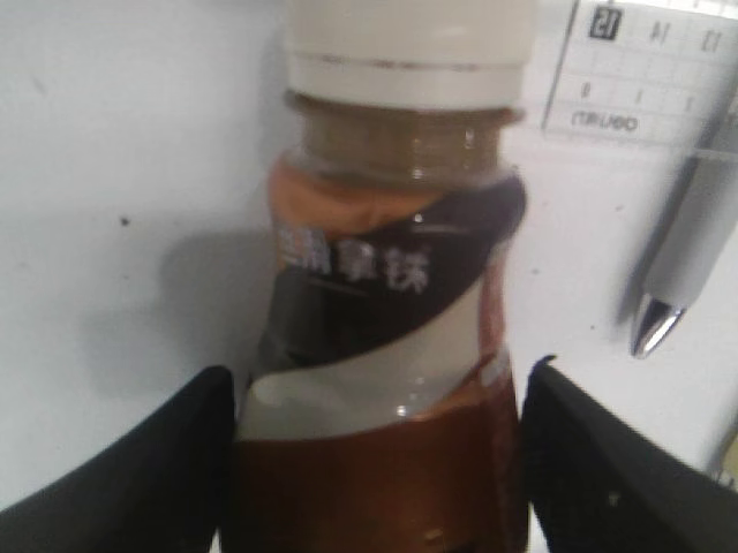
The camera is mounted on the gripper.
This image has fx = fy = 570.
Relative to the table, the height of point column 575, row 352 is 0 inches.
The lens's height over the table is 4 inches.
